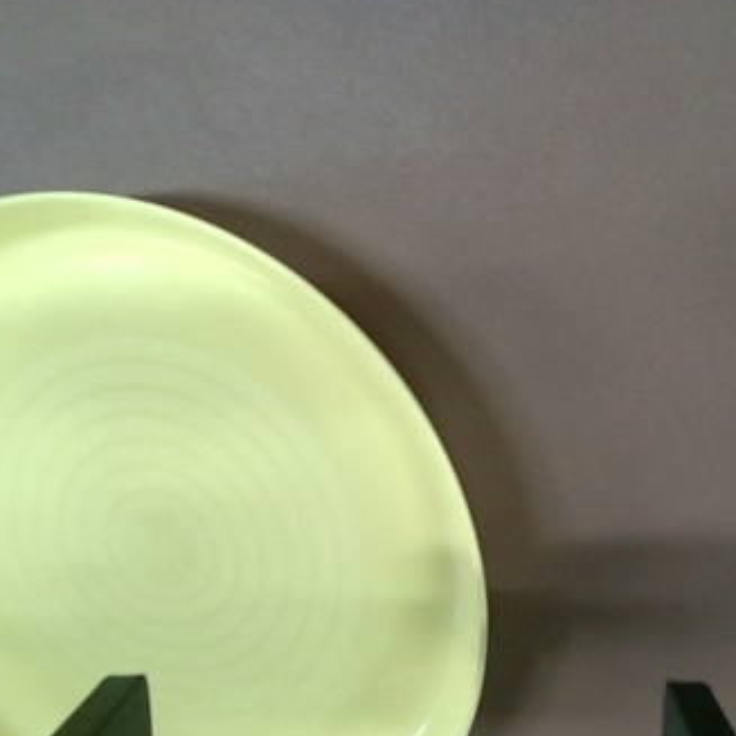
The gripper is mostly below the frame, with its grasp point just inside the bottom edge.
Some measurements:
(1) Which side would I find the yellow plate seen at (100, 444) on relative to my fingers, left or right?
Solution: left
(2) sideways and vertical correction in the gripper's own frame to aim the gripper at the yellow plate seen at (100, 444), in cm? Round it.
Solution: left by 8 centimeters and up by 4 centimeters
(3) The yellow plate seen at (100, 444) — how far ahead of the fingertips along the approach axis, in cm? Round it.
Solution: around 6 centimeters
